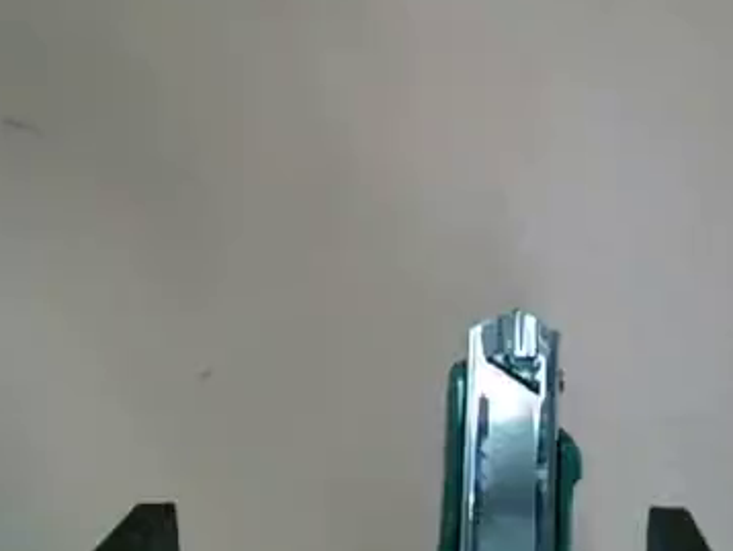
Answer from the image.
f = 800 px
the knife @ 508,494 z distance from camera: 185 mm
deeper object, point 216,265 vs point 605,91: point 216,265
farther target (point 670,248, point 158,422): point 158,422
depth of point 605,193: 494 mm
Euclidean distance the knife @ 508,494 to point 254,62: 358 mm
